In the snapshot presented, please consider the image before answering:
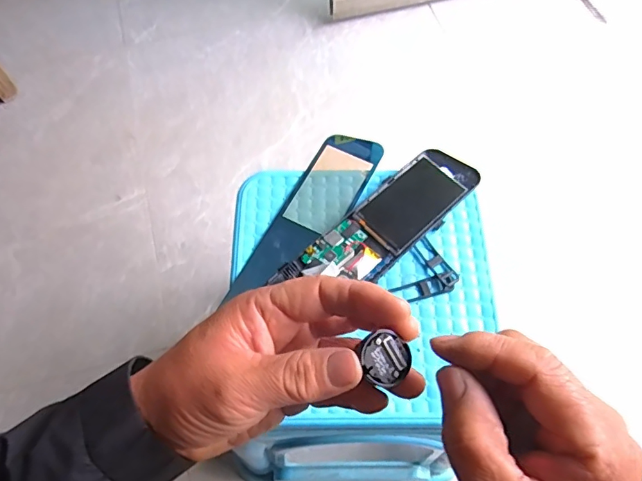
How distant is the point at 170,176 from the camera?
1071 millimetres

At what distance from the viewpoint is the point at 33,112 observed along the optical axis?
1.142 m

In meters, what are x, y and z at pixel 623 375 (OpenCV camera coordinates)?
(0.711, 0.318, 1.129)

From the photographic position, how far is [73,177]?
1019 millimetres

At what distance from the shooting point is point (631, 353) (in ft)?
3.728

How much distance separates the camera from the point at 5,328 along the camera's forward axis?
3.210ft

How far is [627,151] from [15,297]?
4.867ft

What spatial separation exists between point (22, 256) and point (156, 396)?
0.914 meters

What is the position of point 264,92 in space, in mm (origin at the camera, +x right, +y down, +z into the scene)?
(-138, -362, 1170)

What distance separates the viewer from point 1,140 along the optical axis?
113.1cm

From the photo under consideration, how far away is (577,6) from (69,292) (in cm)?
141.6

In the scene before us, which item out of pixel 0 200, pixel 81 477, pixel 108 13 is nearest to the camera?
pixel 81 477

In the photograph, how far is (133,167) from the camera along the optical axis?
1.076m

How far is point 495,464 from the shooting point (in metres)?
0.196

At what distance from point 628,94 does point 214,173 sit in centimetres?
109.6

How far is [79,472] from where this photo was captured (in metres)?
0.247

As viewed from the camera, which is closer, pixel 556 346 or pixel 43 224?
pixel 43 224

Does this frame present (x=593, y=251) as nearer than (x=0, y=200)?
No

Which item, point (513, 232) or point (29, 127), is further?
point (513, 232)

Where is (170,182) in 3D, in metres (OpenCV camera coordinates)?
(-0.334, -0.129, 1.066)

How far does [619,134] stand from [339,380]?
1.341 m

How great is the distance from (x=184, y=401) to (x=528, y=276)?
3.945ft

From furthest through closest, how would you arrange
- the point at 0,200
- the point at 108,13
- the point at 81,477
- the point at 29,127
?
1. the point at 108,13
2. the point at 29,127
3. the point at 0,200
4. the point at 81,477
